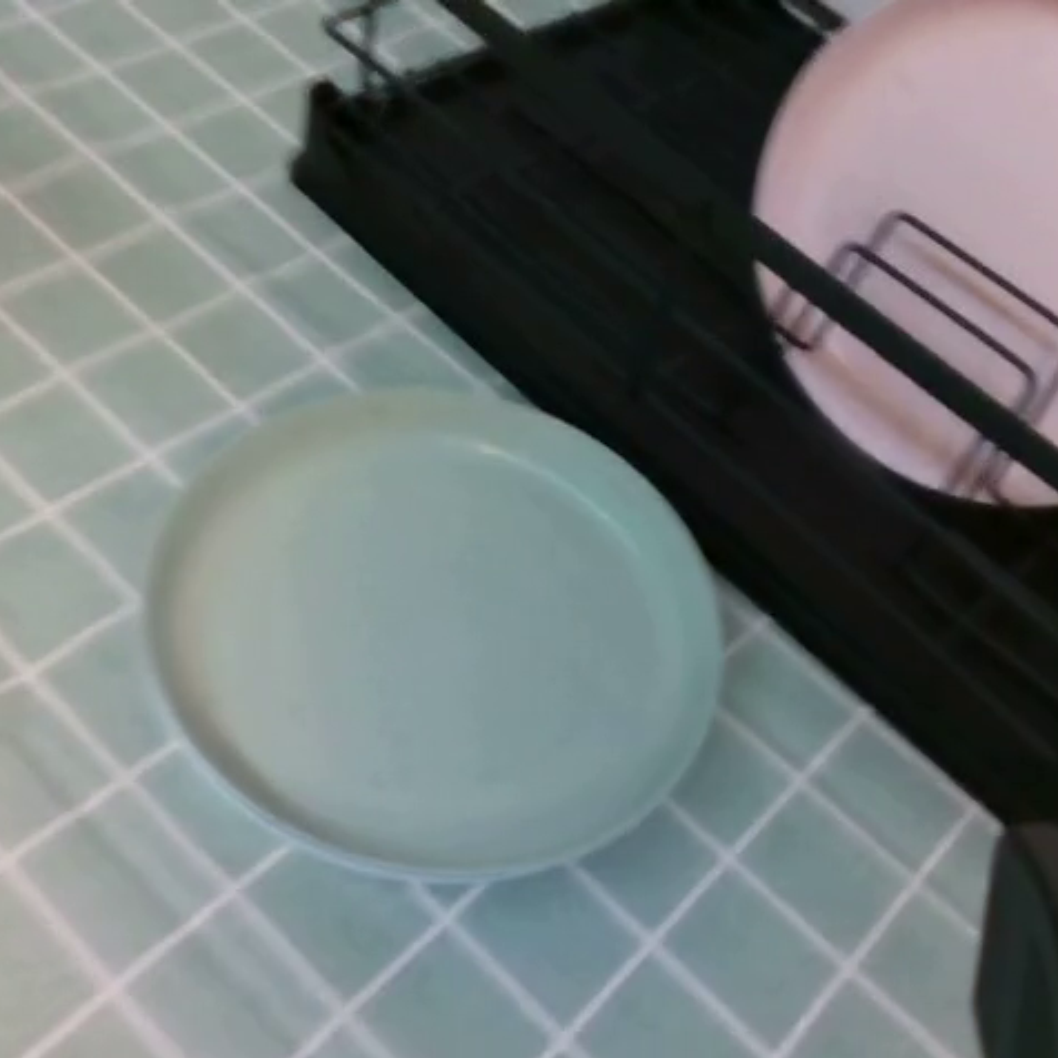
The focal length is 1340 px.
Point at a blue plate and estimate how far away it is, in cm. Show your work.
Position in the image: (434, 621)
Endpoints: (150, 634), (719, 634)
Span in the image = 719 - 150 = 569 px
Actual span: about 18.7 cm
Distance = focal length * actual span / span in the image = 1340 * 18.7 / 569 = 44.0 cm
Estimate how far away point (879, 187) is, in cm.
50.0
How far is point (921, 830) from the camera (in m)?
0.45
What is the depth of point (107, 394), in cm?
49.5
